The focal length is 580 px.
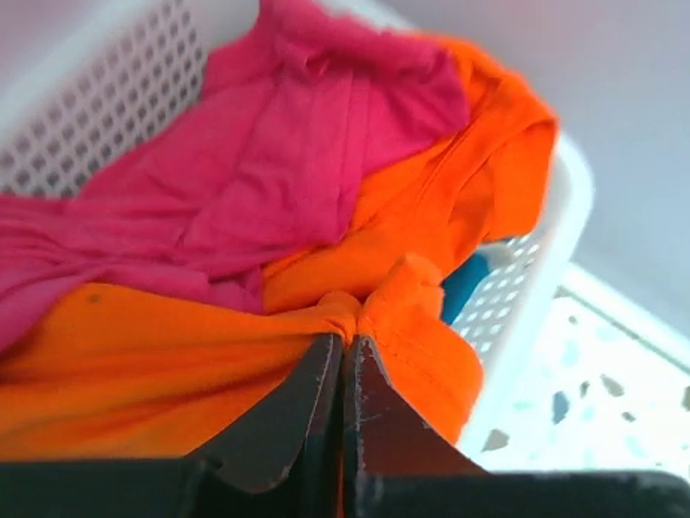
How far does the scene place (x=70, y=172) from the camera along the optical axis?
11.90 inches

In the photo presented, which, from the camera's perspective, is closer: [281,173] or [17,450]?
[17,450]

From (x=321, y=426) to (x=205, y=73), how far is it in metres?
0.32

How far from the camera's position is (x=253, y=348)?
0.20 meters

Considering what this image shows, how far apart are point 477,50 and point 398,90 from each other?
4.8cm

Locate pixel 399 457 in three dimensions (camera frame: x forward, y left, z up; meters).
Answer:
(0.075, -0.007, -0.026)

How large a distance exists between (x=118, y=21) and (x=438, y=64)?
157 millimetres

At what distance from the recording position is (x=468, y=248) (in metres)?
0.30

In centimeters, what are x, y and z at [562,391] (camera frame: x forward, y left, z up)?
(38.0, -14.5, -8.8)

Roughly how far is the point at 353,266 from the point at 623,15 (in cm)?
16.4

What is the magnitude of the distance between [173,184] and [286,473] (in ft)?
0.87

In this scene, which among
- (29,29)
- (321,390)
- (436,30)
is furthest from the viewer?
(436,30)

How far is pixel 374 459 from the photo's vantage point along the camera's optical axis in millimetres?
75

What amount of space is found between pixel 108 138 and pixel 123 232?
0.06 m

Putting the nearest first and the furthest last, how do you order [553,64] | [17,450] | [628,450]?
[17,450] < [553,64] < [628,450]

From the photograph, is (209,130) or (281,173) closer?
(281,173)

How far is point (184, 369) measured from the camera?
210 mm

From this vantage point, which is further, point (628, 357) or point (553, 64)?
point (628, 357)

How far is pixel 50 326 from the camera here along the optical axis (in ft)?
0.76

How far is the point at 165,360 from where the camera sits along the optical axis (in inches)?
8.45

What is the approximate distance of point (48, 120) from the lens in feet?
0.90

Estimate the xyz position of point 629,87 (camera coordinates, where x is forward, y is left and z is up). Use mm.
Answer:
(272, -138, 83)

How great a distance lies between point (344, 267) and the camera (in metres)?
0.28
